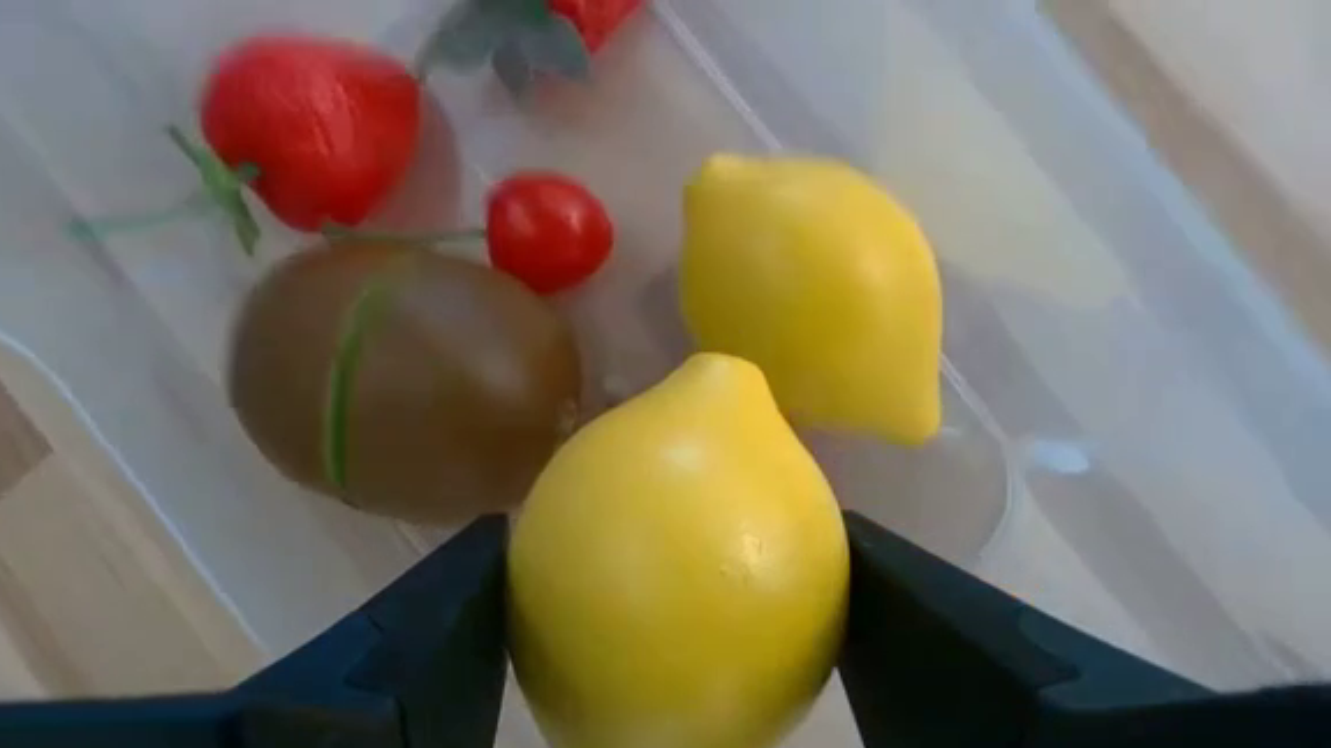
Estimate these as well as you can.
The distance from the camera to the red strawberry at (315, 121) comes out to 5 in.
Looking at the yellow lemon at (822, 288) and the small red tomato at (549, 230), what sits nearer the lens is the yellow lemon.
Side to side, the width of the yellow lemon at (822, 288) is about 2 in.
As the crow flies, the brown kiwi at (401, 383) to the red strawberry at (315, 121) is 2 in.
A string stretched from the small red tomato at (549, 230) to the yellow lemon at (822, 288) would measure 2 in.
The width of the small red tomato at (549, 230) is 1 in.
